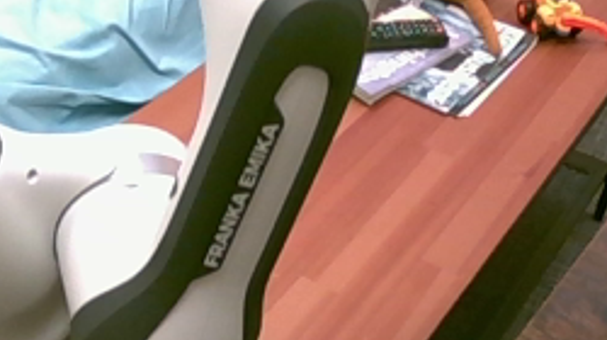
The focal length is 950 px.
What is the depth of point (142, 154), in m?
0.548
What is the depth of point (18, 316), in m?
0.541
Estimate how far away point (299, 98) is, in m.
0.446
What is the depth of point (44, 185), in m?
0.517
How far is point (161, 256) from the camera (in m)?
0.479
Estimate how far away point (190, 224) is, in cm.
46.4
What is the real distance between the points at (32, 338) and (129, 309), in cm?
11.6
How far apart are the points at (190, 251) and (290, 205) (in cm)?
5.5
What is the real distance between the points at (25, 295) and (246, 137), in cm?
18.0
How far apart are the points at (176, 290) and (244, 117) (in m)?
0.096
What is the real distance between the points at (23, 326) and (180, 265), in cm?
13.9
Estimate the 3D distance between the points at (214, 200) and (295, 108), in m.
0.059
